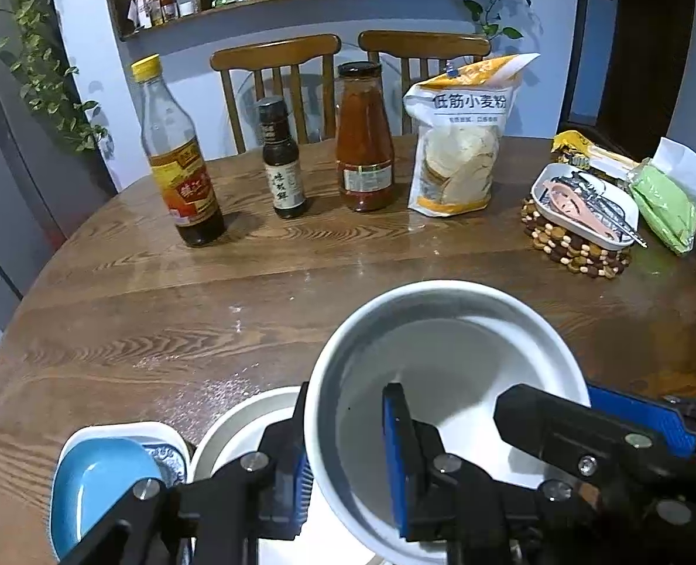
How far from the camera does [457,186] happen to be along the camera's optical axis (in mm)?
402

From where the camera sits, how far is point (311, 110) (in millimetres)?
1260

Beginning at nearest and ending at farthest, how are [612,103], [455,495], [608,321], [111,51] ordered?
1. [455,495]
2. [608,321]
3. [111,51]
4. [612,103]

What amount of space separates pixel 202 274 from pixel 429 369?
343 mm

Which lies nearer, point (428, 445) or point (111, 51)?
point (428, 445)

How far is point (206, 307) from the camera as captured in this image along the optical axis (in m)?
0.364

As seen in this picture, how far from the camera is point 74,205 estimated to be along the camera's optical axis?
1.057m

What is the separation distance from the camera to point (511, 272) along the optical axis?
14.49 inches

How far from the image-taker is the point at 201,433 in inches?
10.45

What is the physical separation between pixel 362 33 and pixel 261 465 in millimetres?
1213

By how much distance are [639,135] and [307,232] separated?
316.5cm

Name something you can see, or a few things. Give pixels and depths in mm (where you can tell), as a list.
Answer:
- white bowl (452, 383): 127 mm
- plate (300, 559)

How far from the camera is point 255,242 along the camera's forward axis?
0.431 metres

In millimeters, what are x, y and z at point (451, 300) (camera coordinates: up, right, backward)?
(-5, 32, -109)

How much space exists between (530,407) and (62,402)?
1.399 ft

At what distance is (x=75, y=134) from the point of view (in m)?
0.960

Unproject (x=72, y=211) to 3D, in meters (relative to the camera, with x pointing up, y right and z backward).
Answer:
(0.287, -1.047, -1.050)

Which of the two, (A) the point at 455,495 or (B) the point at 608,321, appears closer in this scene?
(A) the point at 455,495
